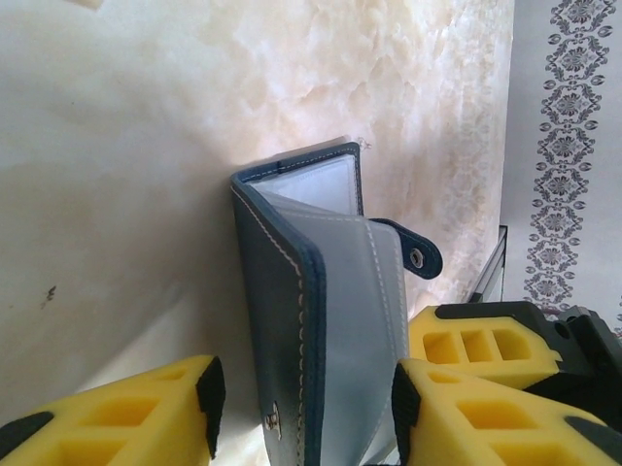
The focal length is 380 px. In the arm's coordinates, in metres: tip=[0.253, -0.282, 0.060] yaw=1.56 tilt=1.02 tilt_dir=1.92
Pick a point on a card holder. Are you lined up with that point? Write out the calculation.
Card holder: at (342, 358)
Where the gripper would land if lowered straight down: (307, 375)
Gap right in the picture ≈ 0.011 m
Gap up in the picture ≈ 0.001 m
Picture right, in the arm's axes = (cos(yaw), sin(yaw)) = (cos(1.56), sin(1.56)) = (0.011, 1.000)
Picture up, in the arm's axes = (-sin(yaw), cos(yaw)) = (-1.000, 0.011)
Move = gap right × picture right + gap up × picture up = 0.011 × (0.011, 1.000) + 0.001 × (-1.000, 0.011) = (-0.001, 0.011) m
Goal = tip + move = (0.253, -0.282) + (-0.001, 0.011) = (0.252, -0.271) m
Distance to move = √((-0.001)² + 0.011²) = 0.011 m
Lined up (within 0.02 m)? 0.011 < 0.02, so yes
